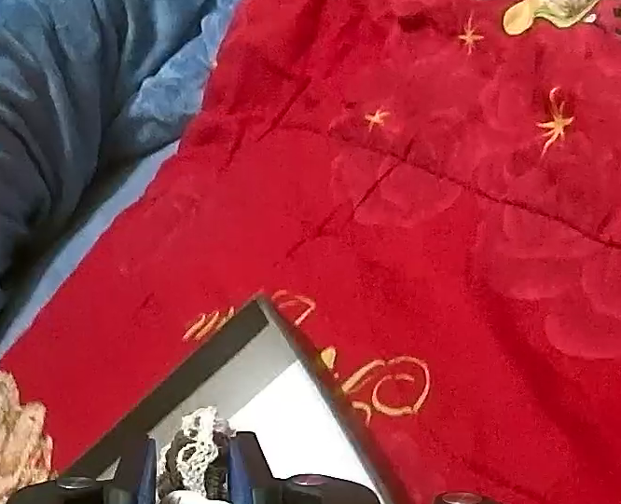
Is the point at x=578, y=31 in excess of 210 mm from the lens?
yes
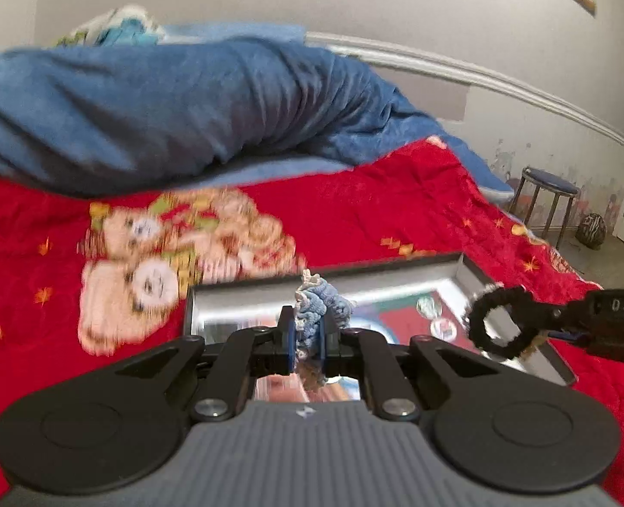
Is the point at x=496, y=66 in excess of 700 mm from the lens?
yes
